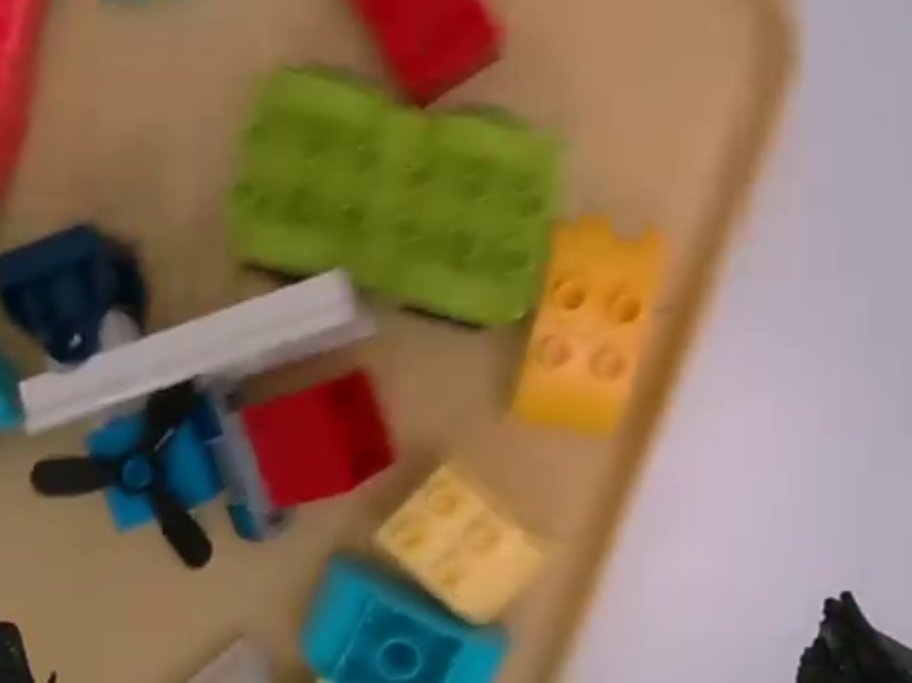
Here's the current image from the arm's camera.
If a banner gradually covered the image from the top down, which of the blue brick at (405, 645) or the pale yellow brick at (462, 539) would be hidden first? the pale yellow brick
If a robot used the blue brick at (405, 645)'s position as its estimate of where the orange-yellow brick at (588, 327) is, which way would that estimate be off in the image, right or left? left
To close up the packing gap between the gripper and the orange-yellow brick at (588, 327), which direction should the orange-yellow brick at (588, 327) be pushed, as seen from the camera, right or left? left
